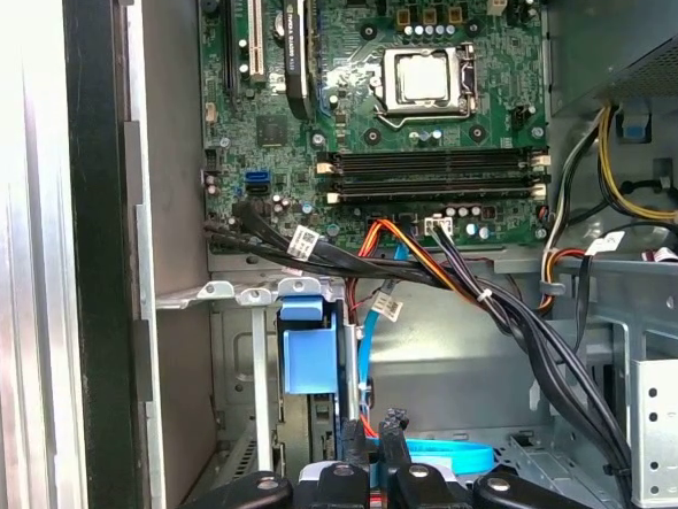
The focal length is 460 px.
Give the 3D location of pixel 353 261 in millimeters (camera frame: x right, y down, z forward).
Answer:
(8, 4, 259)

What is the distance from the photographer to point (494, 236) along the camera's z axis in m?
0.327

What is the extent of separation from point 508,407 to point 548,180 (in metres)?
0.172

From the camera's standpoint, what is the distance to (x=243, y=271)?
0.337 meters

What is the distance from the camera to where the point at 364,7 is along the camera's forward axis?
1.073 ft

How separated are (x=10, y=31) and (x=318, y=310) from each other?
13.50 inches

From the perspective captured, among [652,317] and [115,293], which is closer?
[115,293]

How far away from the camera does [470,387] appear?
0.345 metres

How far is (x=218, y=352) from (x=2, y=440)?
181 mm

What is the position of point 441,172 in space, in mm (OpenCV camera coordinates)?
(73, -57, 320)

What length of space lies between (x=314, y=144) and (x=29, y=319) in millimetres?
253

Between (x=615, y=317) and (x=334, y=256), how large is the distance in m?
0.161

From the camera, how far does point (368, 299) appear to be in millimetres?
300

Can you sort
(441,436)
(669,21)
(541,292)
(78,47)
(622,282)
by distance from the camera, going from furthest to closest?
(441,436), (541,292), (622,282), (669,21), (78,47)

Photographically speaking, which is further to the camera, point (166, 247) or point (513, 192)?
point (513, 192)

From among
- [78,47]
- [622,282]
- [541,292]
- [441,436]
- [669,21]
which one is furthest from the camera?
[441,436]

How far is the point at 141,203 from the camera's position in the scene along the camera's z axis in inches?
6.86

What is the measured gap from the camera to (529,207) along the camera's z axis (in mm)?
328

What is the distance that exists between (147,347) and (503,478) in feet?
0.436

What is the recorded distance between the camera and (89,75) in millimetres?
168

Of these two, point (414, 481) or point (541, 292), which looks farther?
point (541, 292)

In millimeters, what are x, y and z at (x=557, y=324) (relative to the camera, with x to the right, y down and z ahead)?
(142, 45, 290)

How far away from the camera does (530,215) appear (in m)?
0.328
